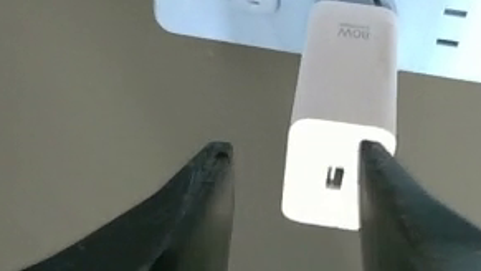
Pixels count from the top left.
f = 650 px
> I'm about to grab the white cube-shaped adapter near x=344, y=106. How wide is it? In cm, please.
about 3.0cm
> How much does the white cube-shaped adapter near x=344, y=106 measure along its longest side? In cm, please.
about 7.5cm
